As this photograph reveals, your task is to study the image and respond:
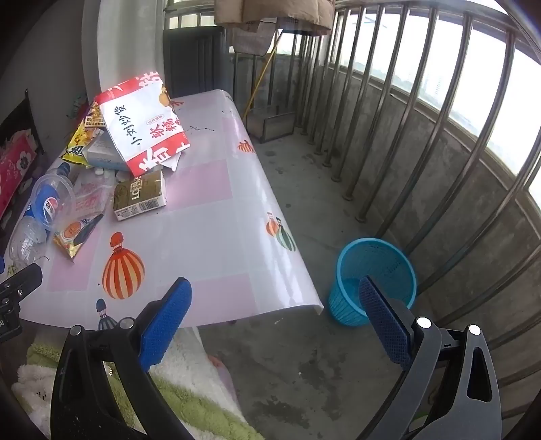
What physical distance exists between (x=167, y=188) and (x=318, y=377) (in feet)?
1.95

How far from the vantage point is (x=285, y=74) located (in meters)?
1.36

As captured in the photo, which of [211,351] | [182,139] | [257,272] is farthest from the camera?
[211,351]

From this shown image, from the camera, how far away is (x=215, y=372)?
0.23m

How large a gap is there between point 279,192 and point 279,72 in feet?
3.65

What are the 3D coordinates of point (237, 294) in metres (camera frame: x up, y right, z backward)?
(-0.063, -0.035, -0.171)

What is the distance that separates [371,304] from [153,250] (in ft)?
0.68

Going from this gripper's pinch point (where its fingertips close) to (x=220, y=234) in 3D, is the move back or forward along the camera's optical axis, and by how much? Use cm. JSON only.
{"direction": "forward", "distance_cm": 8.4}

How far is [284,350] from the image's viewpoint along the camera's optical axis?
1.689 ft

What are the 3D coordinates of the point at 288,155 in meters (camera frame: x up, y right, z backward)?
(0.406, 0.071, -1.213)

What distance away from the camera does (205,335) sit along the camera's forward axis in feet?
1.68

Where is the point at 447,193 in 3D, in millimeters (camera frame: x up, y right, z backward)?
(79, 468, -422)

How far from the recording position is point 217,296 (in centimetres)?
16.9

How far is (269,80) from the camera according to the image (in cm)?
136.4

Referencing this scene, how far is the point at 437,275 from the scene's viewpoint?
0.47 meters

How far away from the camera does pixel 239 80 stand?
1.33 metres

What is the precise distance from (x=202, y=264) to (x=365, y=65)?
3.045ft

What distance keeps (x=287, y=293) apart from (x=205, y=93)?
0.72 m

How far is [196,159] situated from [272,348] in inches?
20.48

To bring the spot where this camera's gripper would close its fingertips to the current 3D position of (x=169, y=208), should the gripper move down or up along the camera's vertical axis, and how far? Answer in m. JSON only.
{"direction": "up", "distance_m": 0.054}

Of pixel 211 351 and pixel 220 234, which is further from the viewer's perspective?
pixel 211 351

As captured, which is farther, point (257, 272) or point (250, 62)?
point (250, 62)

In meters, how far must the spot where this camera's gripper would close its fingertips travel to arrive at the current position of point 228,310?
0.07

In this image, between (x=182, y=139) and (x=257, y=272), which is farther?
(x=182, y=139)

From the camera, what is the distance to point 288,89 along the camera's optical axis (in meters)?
1.45

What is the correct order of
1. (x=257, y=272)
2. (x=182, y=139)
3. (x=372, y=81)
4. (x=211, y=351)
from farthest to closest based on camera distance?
(x=372, y=81)
(x=211, y=351)
(x=182, y=139)
(x=257, y=272)

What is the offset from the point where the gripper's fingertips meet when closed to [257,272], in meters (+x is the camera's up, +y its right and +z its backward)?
(-0.010, -0.019, -0.059)
